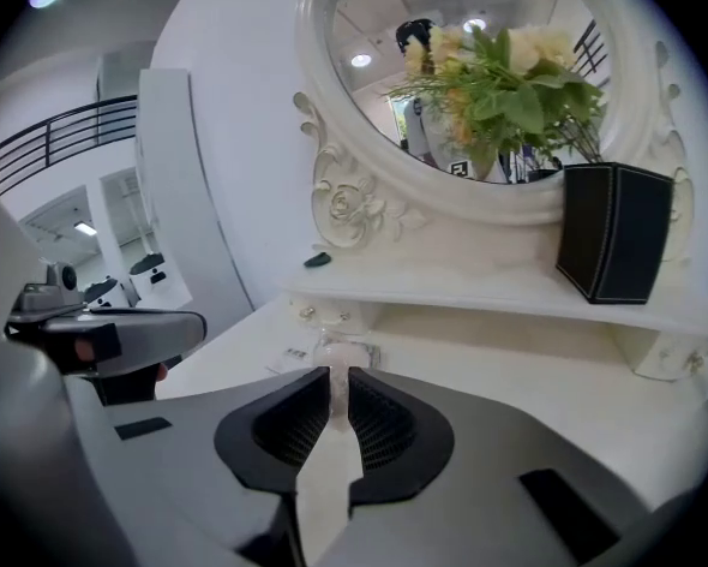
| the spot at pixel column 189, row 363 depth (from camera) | 26.7 cm |
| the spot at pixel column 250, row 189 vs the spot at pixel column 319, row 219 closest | the spot at pixel column 319, row 219 |
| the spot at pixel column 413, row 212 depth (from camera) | 25.3 cm |
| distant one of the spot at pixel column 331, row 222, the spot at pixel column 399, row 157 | the spot at pixel column 331, row 222 |
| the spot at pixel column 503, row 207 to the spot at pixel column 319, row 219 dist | 30.1 cm |
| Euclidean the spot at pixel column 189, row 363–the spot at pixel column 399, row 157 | 51.6 cm |
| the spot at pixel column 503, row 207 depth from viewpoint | 17.8 cm |
